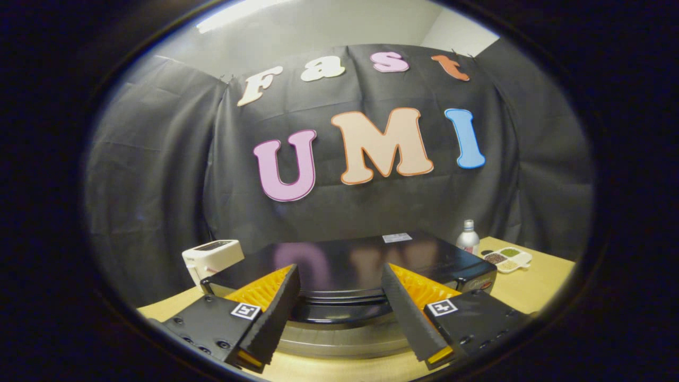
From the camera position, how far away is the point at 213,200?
697 millimetres

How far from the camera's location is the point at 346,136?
24.27 inches

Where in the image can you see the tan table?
(535, 286)

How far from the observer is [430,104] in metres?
0.577

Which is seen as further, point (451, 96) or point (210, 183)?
point (210, 183)

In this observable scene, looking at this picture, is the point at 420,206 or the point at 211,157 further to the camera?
the point at 211,157

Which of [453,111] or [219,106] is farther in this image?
[219,106]

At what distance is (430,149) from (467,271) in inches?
23.09

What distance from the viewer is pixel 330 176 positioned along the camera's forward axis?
0.631 m

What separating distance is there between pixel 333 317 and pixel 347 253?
0.447 ft

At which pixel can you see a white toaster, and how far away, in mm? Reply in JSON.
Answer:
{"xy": [211, 257], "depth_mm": 344}

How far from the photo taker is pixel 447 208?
1.925ft

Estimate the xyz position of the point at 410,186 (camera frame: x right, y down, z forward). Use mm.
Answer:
(243, -47, 599)

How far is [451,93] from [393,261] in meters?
0.886

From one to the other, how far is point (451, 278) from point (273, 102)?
3.068 ft

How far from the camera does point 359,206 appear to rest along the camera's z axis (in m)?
0.621

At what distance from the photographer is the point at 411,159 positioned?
59.3 cm

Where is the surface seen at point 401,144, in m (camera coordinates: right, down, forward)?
(0.216, -0.227, 0.594)

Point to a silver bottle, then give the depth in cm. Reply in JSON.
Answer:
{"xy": [467, 237], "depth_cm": 32.6}

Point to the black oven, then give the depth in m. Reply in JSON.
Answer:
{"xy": [350, 265], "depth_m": 0.199}

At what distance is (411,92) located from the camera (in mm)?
586
